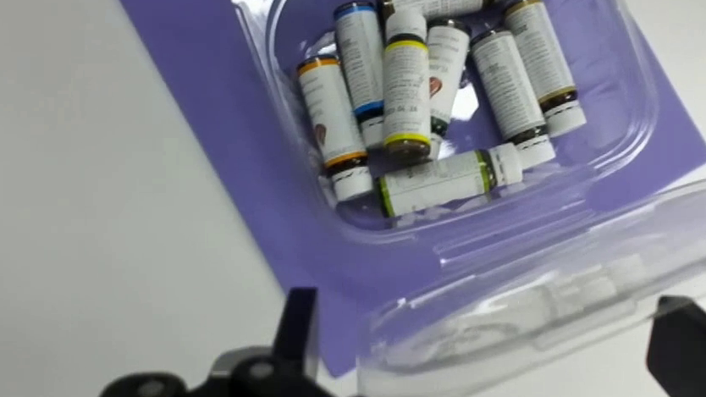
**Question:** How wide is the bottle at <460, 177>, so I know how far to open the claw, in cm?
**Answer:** approximately 2.3 centimeters

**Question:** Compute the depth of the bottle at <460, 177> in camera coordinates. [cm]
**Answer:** approximately 33.0 centimeters

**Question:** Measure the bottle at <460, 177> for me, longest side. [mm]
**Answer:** approximately 78 millimeters

